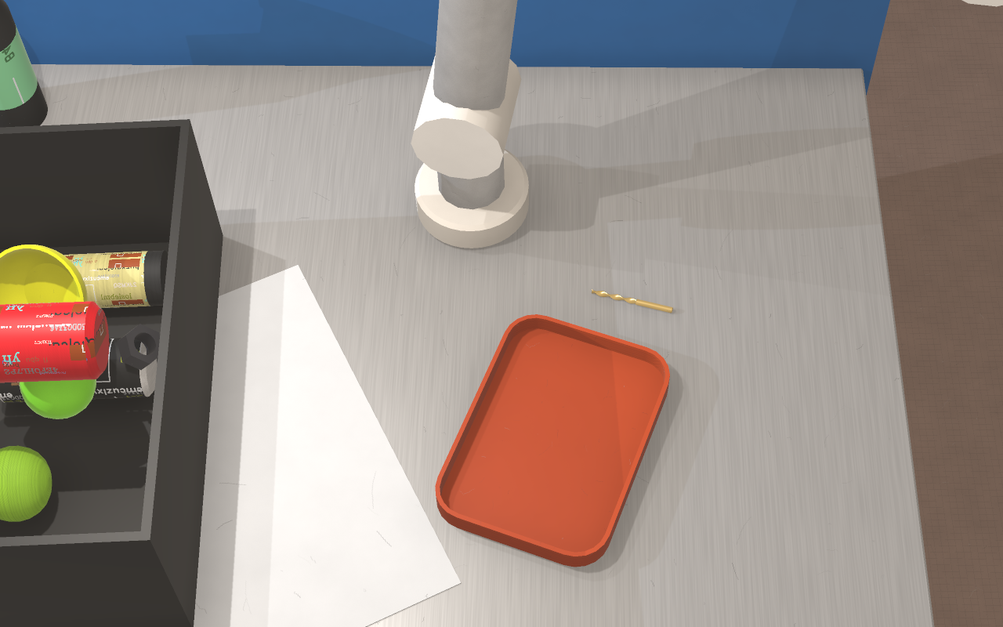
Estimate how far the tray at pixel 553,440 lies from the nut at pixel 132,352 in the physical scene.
0.4 meters
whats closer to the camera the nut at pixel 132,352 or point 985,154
the nut at pixel 132,352
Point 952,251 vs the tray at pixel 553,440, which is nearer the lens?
the tray at pixel 553,440
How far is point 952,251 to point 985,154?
0.2 meters
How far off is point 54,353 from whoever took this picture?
1.3 meters
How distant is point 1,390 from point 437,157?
0.4 meters
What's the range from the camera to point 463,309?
1.5 meters
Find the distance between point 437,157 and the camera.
1.4 meters
